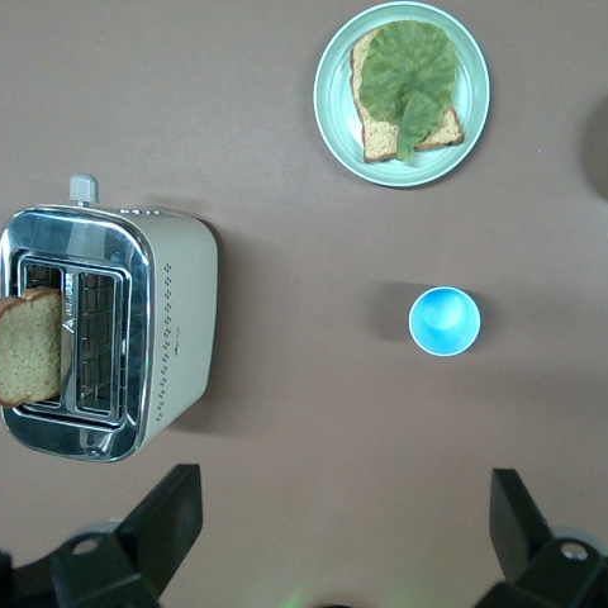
Question: From the wrist camera's point of view, how high or low is the toaster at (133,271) relative to the gripper's aim (centimetres)? Just the number. Use signs: + is up.
Answer: +7.2

Question: how far is the toaster in front of gripper along the direction its pointing
(in centimetres) Just the number.
Answer: 29.6

Question: how much do we shift the wrist sideways to center the fingers on the toaster
(in centimetres) Just the number. Positive means left.
Answer: +21.7

